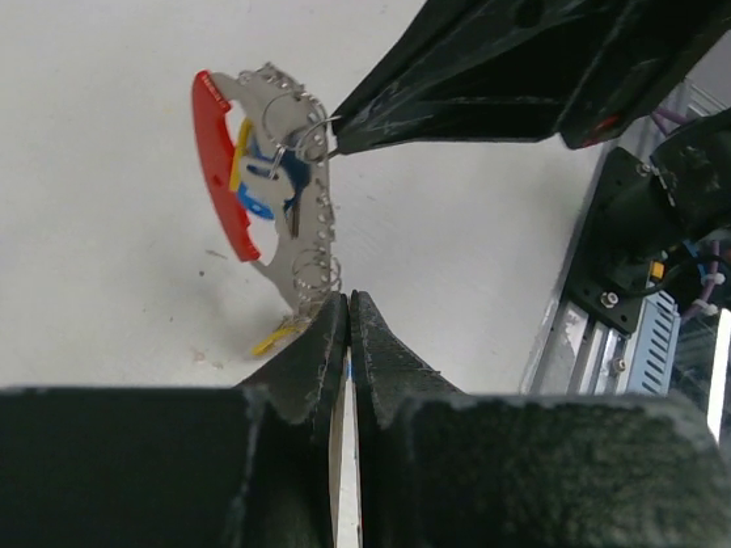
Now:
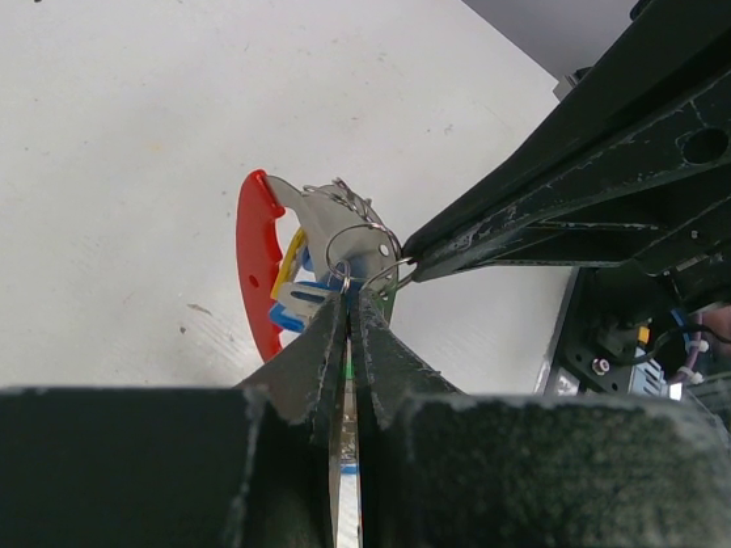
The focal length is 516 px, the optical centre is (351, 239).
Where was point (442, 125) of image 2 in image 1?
hidden
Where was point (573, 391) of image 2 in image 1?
[581, 325]
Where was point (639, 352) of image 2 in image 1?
[649, 284]
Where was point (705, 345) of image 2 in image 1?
[721, 277]
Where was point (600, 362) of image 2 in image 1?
[608, 295]
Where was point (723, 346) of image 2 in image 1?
out of view
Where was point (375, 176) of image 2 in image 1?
hidden
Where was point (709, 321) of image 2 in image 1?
[725, 255]
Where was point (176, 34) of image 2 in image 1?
[181, 1]
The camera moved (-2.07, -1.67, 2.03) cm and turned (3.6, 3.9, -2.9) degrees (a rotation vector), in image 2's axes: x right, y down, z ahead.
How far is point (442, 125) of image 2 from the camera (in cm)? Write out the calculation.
In image 1: hidden, so can't triangulate
Estimated depth ≈ 48.5 cm
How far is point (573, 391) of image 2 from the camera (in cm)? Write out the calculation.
In image 1: (581, 325)
Lens distortion: small
Without the rotation = (581, 325) rotated by (-3.6, -3.9, 2.9) degrees = (537, 366)
Shift in x = 537 − 573 = -36 px
Pixels from centre = 537 − 351 = 186 px
Depth = (focal length × move right − pixels from centre × move ahead) ÷ shift = (516 × (-2.07) − 186 × 2.03) ÷ (-36) = (-1068.12 − 377.58) ÷ (-36) = -1445.7 ÷ (-36) = 40.2 cm
